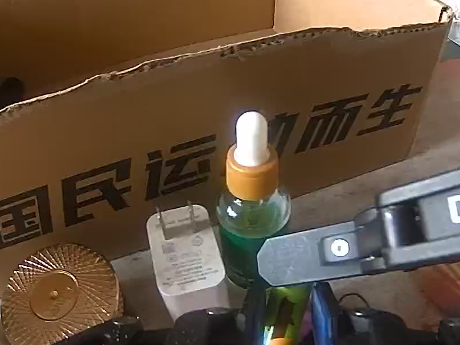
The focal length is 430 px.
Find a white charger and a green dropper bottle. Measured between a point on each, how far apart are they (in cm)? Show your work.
White charger: pixel (188, 254), depth: about 17.3 cm
Green dropper bottle: pixel (253, 203), depth: about 17.5 cm
Gap in the image plane: about 3.5 cm
Depth gap = 17.5 - 17.3 = 0.2 cm
Distance = sqrt(gap in the image plane^2 + depth gap^2) = sqrt(3.5^2 + 0.2^2) = 3.5 cm
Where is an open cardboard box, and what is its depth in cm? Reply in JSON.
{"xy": [171, 146], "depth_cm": 18.3}
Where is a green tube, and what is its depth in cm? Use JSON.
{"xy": [284, 317], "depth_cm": 15.6}
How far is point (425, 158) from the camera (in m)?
0.29
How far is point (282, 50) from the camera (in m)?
0.17
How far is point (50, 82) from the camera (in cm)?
33.5
